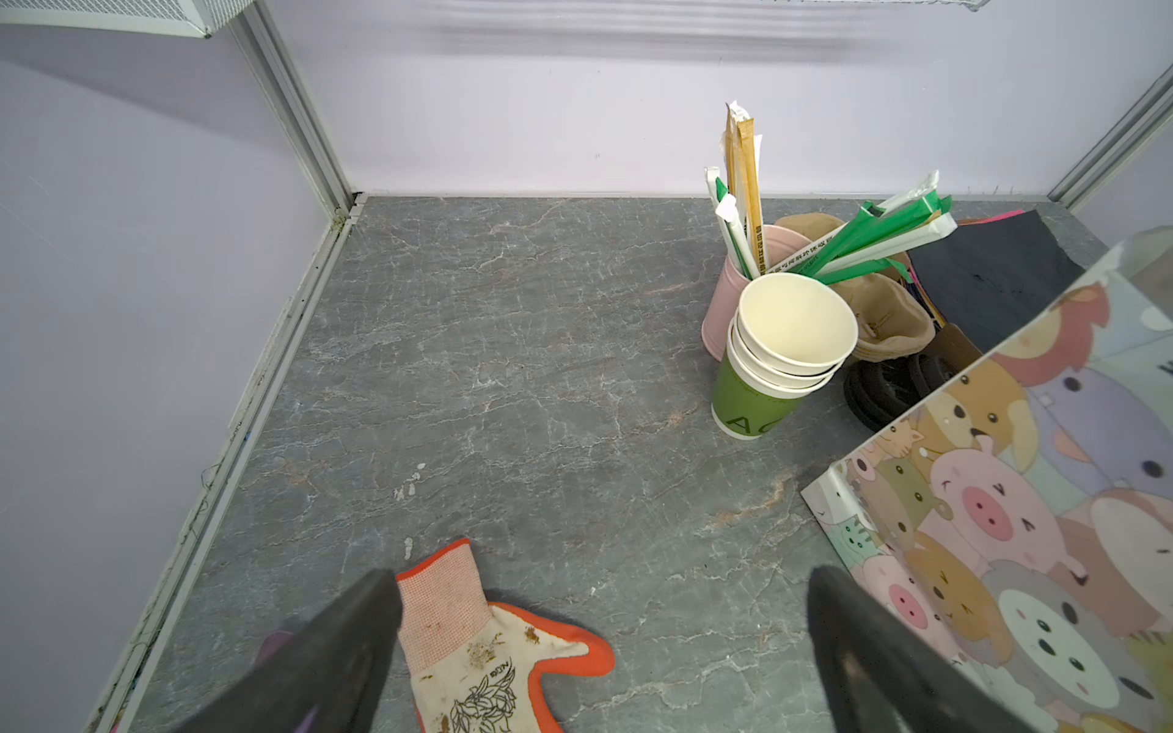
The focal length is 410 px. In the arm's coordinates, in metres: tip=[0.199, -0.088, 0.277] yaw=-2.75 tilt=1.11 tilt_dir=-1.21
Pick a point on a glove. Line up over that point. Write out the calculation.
Glove: pixel (482, 650)
Going straight down, the gripper lands at: (573, 660)
Error right in the image ≈ -0.065 m
Error up in the image ≈ 0.006 m
Image right, in the arm's axes = (cos(yaw), sin(yaw)) = (cos(-2.75), sin(-2.75)) = (-0.924, -0.382)
Image up, in the arm's axes = (-sin(yaw), cos(yaw)) = (0.382, -0.924)
Move = error right · image right + error up · image up = -0.065 · (-0.924, -0.382) + 0.006 · (0.382, -0.924) = (0.062, 0.019) m
Target = tip + move = (0.199, -0.088) + (0.062, 0.019) = (0.261, -0.069) m
Length of the move = √(0.062² + 0.019²) = 0.065 m
Lined up to begin with (within 0.02 m)? 0.065 ≥ 0.02, so no
